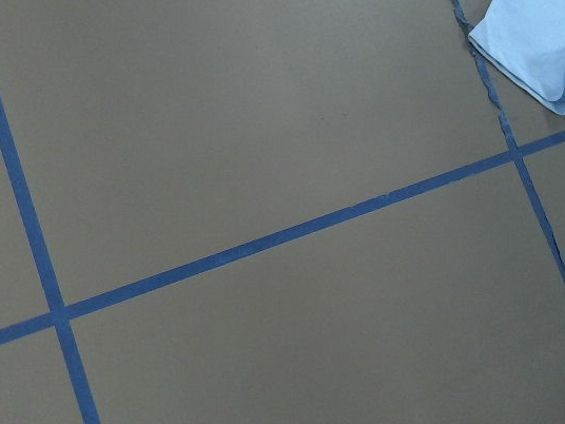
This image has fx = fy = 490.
Pixel (503, 230) lies at roughly 42.8 centimetres from the camera.
The distance between the camera and pixel (503, 312) comes out to 41.7 centimetres.
Straight-line distance, pixel (503, 312) to pixel (426, 0): 28.7 centimetres.
Of pixel (426, 0) and pixel (271, 420), the one nearer the lens is pixel (271, 420).
Pixel (506, 147) and pixel (201, 6) are 29.4 centimetres apart.
Of pixel (506, 147) and pixel (175, 344), the camera is farther from pixel (506, 147).
The distance between the camera and pixel (201, 6) comes out to 40.1 centimetres.
